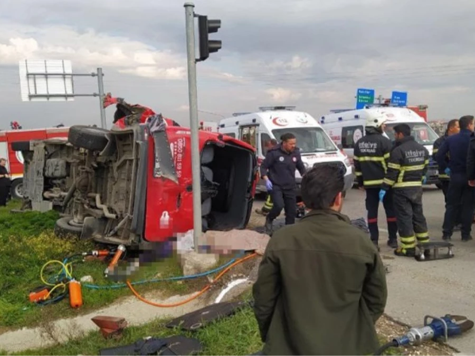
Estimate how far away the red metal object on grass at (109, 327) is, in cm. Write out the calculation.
Opposite edges: (91, 320), (127, 322)
Real size ≈ 31.7 cm
Size in the image = √((127 - 91)² + (322 - 320)²) = 36 px
Focal length ≈ 490 px
Depth = focal length · real size / size in the image = 490 · 31.7 / 36 = 431.5 cm
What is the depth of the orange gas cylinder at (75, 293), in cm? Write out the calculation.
Opposite edges: (73, 279), (76, 308)
Real size ≈ 31.0 cm
Size in the image = √((76 - 73)² + (308 - 279)²) = 29 px
Depth = focal length · real size / size in the image = 490 · 31.0 / 29 = 523.8 cm
